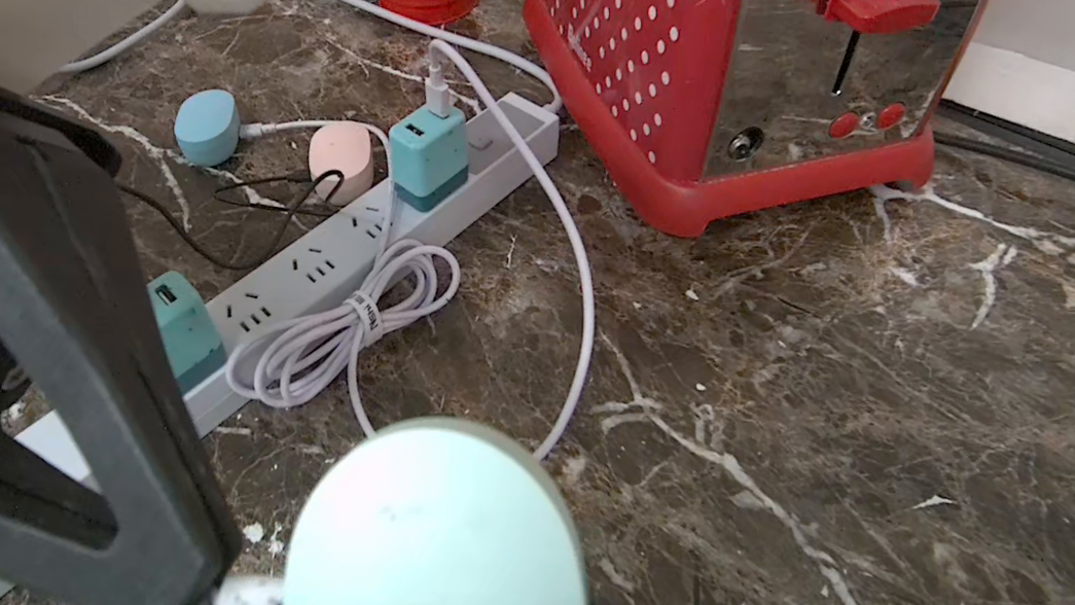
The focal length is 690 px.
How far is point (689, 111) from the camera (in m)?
0.354
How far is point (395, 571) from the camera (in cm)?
8.8
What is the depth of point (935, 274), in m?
0.379
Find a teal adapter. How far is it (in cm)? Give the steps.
Pixel: (195, 353)
Opposite edges: (165, 274), (205, 376)
Size in pixels = √((205 − 165)² + (376 − 274)²) = 110 px
Actual size ≈ 4.9 cm
Depth = focal length × actual size / size in pixels = 690 × 4.9 / 110 = 30.7 cm
